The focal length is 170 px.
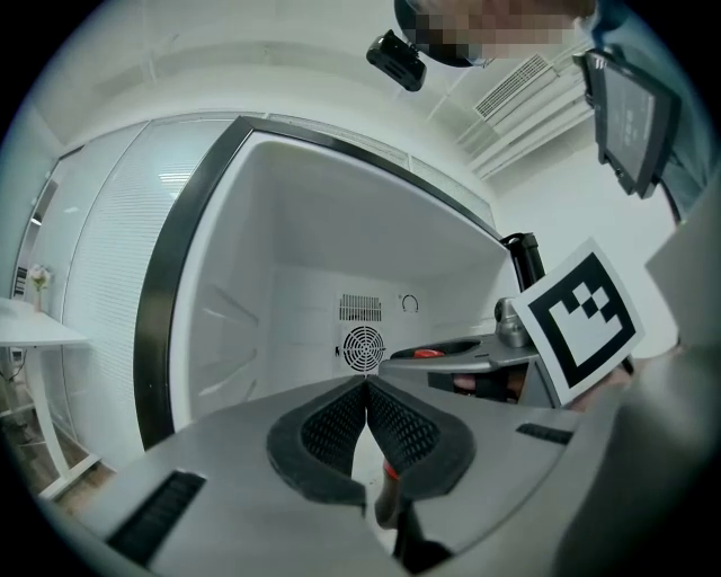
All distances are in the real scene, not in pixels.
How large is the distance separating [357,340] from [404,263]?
0.527ft

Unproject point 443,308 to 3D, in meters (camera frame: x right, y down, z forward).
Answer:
(0.179, 0.041, 0.359)

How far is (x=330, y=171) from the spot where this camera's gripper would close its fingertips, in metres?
0.155

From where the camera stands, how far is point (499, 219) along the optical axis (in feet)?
4.916

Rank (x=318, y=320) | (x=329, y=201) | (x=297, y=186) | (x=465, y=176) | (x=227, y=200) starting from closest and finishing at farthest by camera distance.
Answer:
(x=227, y=200) → (x=297, y=186) → (x=329, y=201) → (x=318, y=320) → (x=465, y=176)

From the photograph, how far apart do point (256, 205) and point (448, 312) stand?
14.68 inches

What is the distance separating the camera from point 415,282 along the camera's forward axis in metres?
0.378

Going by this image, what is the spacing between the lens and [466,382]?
95 millimetres

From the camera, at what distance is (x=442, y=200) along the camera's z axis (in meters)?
0.166

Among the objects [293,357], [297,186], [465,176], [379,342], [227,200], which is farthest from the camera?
[465,176]

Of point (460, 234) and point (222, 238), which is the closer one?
point (222, 238)

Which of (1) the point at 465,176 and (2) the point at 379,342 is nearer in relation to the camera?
(2) the point at 379,342

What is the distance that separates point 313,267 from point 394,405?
0.260 metres

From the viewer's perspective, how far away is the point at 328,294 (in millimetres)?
299

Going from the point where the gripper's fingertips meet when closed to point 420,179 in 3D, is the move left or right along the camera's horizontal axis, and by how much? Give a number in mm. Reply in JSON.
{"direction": "right", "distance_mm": 52}

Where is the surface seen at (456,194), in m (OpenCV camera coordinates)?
(0.821, -0.842, 1.271)

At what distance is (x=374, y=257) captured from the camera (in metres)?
0.266

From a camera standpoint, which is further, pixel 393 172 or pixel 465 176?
pixel 465 176

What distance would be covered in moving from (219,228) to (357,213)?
13.2 cm

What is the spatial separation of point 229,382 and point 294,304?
177 mm

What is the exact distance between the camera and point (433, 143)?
132.1cm

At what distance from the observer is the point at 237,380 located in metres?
0.116

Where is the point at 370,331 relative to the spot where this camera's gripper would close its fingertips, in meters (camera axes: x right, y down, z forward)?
(0.005, 0.026, 0.204)

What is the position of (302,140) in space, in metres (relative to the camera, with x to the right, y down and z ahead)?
(-0.047, -0.115, 0.101)

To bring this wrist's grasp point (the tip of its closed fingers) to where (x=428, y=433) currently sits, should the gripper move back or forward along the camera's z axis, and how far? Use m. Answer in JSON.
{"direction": "back", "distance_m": 0.055}

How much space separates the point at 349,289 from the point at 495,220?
1940mm

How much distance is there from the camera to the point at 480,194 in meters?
1.442
